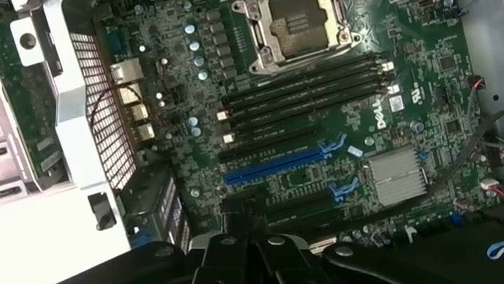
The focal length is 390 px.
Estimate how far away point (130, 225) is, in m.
0.243
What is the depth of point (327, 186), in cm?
36.2
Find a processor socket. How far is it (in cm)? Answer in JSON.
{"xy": [296, 16], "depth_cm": 34.3}
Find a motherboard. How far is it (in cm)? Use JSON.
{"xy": [289, 52], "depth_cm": 34.6}
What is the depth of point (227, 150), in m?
0.353
